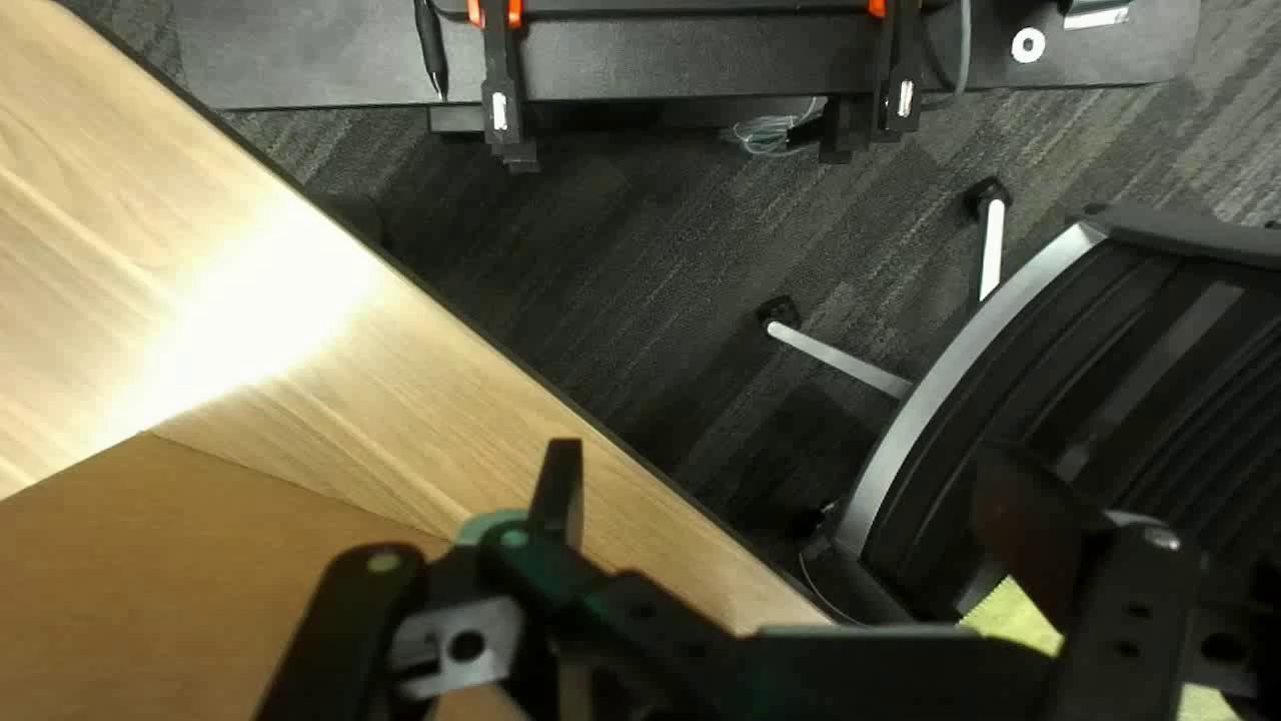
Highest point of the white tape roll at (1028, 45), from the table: 5.6 cm
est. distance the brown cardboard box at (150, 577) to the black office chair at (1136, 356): 72.9 cm
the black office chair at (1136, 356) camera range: 62.6 cm
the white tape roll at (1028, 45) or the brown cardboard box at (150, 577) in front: the brown cardboard box
